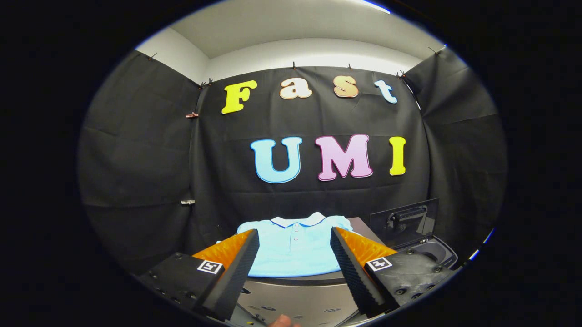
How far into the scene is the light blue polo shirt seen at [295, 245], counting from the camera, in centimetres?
27.1 centimetres

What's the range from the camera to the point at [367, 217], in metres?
0.899 metres

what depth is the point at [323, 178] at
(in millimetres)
927 millimetres

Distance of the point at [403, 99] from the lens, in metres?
0.875 metres

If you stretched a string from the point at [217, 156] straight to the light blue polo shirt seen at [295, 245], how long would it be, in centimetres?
86.5 centimetres

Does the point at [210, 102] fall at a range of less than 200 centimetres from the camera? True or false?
True

